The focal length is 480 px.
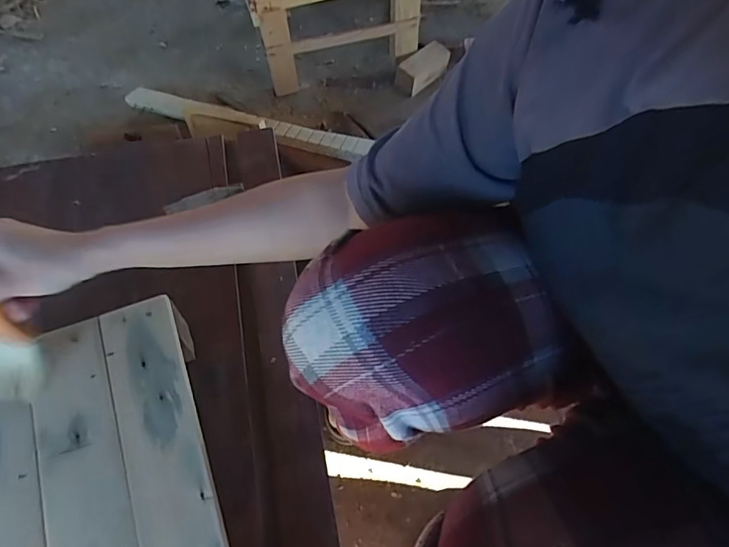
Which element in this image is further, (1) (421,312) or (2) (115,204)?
(2) (115,204)

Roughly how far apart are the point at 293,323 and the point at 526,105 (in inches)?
6.86

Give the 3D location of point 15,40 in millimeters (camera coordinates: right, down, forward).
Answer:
(-769, -514, 1063)

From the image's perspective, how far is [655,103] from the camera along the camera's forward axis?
22.4 cm

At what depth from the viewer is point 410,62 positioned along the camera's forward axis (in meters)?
0.99

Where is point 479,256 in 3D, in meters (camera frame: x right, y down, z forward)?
(0.071, -0.010, 0.301)

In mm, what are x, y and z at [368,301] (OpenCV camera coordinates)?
(2, 15, 259)

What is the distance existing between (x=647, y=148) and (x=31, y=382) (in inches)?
20.89

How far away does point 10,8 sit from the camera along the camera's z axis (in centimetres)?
112.2

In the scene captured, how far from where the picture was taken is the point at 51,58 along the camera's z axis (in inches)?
40.92

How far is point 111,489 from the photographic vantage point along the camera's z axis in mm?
413

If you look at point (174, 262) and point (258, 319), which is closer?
point (174, 262)

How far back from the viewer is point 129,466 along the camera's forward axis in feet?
1.39

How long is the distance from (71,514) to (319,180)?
354 mm

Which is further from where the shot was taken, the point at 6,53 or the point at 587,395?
the point at 6,53

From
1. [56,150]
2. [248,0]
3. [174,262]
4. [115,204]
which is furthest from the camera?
[56,150]

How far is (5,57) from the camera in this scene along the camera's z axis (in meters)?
1.04

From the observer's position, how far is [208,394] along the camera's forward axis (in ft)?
1.79

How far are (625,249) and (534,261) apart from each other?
6.4 centimetres

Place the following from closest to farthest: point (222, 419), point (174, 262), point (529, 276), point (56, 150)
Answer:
point (529, 276) < point (174, 262) < point (222, 419) < point (56, 150)

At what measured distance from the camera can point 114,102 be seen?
99.8 cm

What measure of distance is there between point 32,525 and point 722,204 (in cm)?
53.7

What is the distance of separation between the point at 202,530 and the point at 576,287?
13.89 inches
